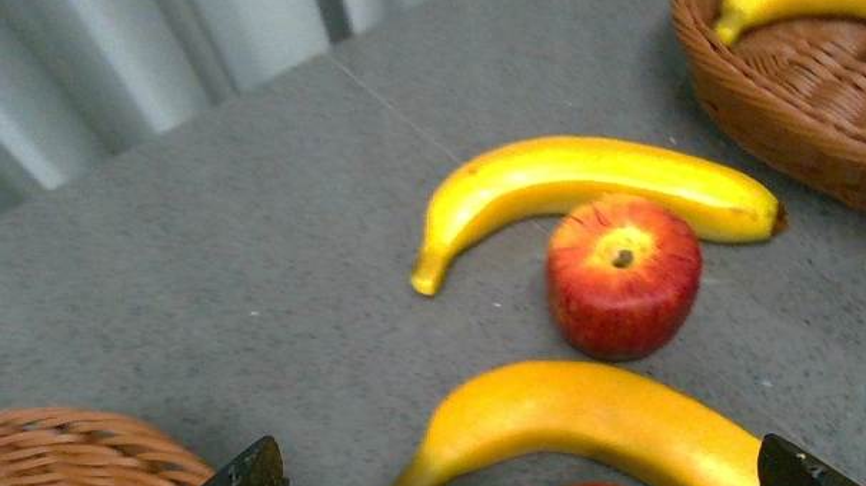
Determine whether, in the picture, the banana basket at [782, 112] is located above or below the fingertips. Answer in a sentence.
In the picture, the banana basket at [782, 112] is above the fingertips.

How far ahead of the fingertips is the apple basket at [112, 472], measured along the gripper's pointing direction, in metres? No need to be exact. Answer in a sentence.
Only counting the approach direction, the apple basket at [112, 472] is forward of the fingertip plane by 0.08 metres.

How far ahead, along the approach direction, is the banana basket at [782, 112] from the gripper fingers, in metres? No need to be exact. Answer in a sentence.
The approach depth from the fingertips to the banana basket at [782, 112] is about 0.21 metres.

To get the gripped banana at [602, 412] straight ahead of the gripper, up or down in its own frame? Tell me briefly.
It's down.

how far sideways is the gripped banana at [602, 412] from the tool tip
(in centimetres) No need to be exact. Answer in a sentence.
In the left-right direction, the gripped banana at [602, 412] is displaced from the claw by 5 centimetres to the right.

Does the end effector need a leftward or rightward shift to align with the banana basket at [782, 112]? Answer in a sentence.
To line up with the banana basket at [782, 112], the gripper must shift right.

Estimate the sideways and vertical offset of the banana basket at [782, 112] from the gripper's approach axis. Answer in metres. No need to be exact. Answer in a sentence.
It's 0.15 metres to the right and 0.02 metres up in the gripper's frame.

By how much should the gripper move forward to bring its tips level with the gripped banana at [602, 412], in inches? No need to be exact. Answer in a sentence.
The forward offset of the gripped banana at [602, 412] from the gripper's fingertips along the tool axis is 4 inches.

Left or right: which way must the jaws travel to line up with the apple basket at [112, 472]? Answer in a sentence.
To center on the apple basket at [112, 472], the arm must translate left.

